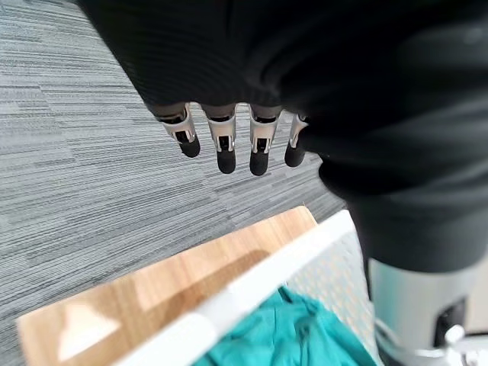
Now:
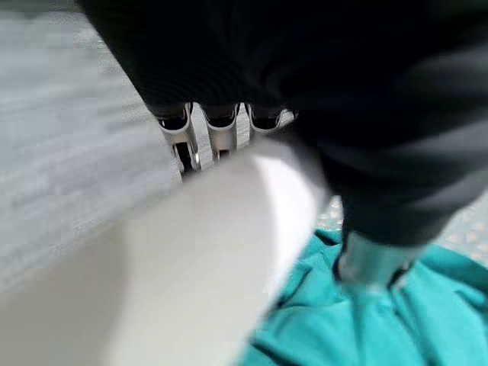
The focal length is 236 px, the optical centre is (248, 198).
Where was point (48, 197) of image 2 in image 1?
[53, 174]
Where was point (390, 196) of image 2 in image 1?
on the gripper
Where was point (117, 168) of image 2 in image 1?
[121, 161]
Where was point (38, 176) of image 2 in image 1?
[48, 153]
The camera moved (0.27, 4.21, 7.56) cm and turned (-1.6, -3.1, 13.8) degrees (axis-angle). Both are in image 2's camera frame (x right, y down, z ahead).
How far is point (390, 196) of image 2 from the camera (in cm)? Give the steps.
In image 1: it moves with the camera, so can't triangulate
Depth: about 5.7 cm
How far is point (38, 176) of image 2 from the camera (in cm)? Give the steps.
In image 1: (48, 153)
Lens distortion: small
Without the rotation = (48, 153) rotated by (1.6, 3.1, -13.8) degrees = (63, 194)
Disparity in x = 63 - 38 = 25 px
Pixels from centre = 63 - 248 = -185 px
Depth = (focal length * move right - pixels from centre * move ahead) / disparity = (236 * 0.27 - (-185) * 7.56) / 25 = (63.72 - (-1398.6)) / 25 = 1462.32 / 25 = 58.5 cm
